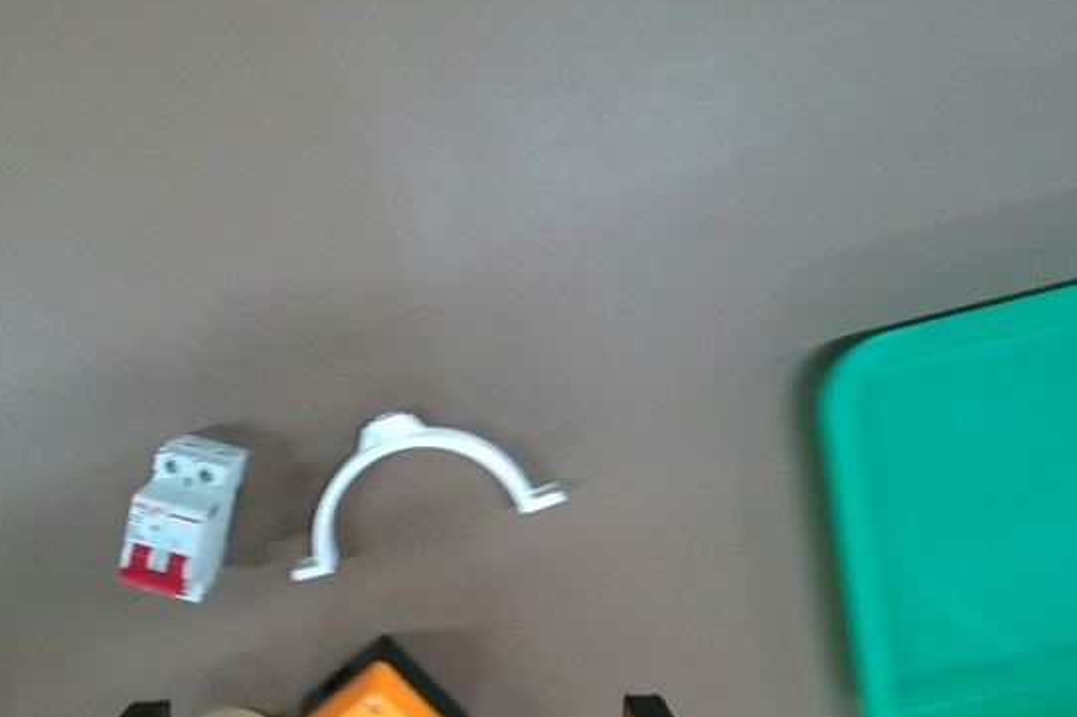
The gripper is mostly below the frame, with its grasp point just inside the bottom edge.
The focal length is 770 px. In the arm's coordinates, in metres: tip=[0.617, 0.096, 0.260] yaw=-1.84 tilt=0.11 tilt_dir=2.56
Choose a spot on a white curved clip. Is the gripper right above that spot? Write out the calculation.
White curved clip: pixel (398, 431)
Where the gripper would land: (439, 444)
Error right in the image ≈ -0.022 m
Error up in the image ≈ 0.006 m
Image right, in the arm's axes = (cos(yaw), sin(yaw)) = (cos(-1.84), sin(-1.84)) = (-0.266, -0.964)
Image up, in the arm's axes = (-sin(yaw), cos(yaw)) = (0.964, -0.266)
Move = error right × image right + error up × image up = -0.022 × (-0.266, -0.964) + 0.006 × (0.964, -0.266) = (0.012, 0.020) m
Target = tip + move = (0.617, 0.096) + (0.012, 0.020) = (0.629, 0.116) m
Distance to move = √(0.012² + 0.020²) = 0.023 m
Lined up (within 0.02 m)? 0.023 ≥ 0.02, so no
